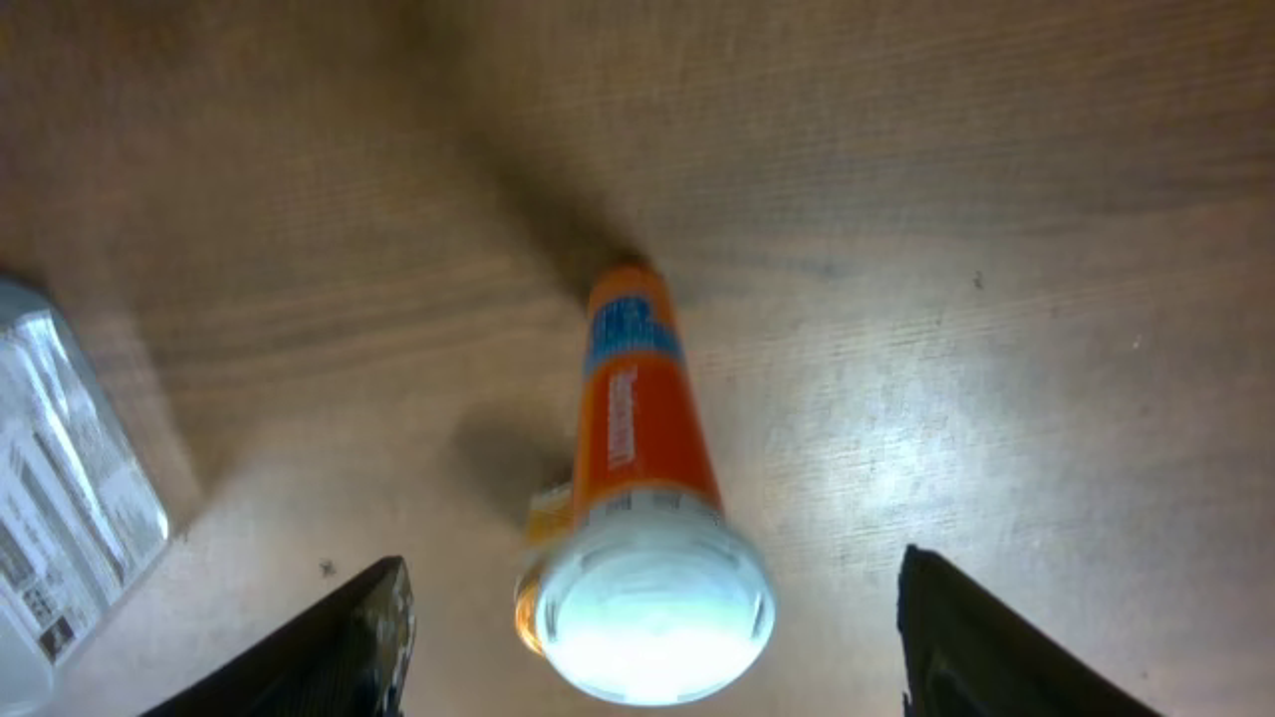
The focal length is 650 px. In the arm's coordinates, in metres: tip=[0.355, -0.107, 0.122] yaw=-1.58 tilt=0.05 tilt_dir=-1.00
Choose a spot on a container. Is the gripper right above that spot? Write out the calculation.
Container: at (82, 514)
Where the gripper would land: (616, 308)
Gap right in the image ≈ -0.168 m
Gap up in the image ≈ -0.056 m
Image right, in the arm's axes = (cos(yaw), sin(yaw)) = (cos(-1.58), sin(-1.58)) = (-0.009, -1.000)
Image up, in the arm's axes = (-sin(yaw), cos(yaw)) = (1.000, -0.009)
Move = gap right * image right + gap up * image up = -0.168 * (-0.009, -1.000) + (-0.056) * (1.000, -0.009) = (-0.054, 0.169) m
Goal = tip + move = (0.355, -0.107) + (-0.054, 0.169) = (0.301, 0.062) m
Length of the move = sqrt((-0.054)^2 + 0.169^2) = 0.177 m
Lined up (within 0.02 m)? 0.177 >= 0.02, so no
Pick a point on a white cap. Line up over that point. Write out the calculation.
White cap: at (674, 650)
Where the gripper would land: (616, 308)
Gap right in the image ≈ 0.006 m
Gap up in the image ≈ -0.008 m
Image right, in the arm's axes = (cos(yaw), sin(yaw)) = (cos(-1.58), sin(-1.58)) = (-0.009, -1.000)
Image up, in the arm's axes = (-sin(yaw), cos(yaw)) = (1.000, -0.009)
Move = gap right * image right + gap up * image up = 0.006 * (-0.009, -1.000) + (-0.008) * (1.000, -0.009) = (-0.008, -0.006) m
Goal = tip + move = (0.355, -0.107) + (-0.008, -0.006) = (0.347, -0.113) m
Length of the move = sqrt((-0.008)^2 + (-0.006)^2) = 0.010 m
Already lined up (within 0.02 m)? 0.010 < 0.02, so yes
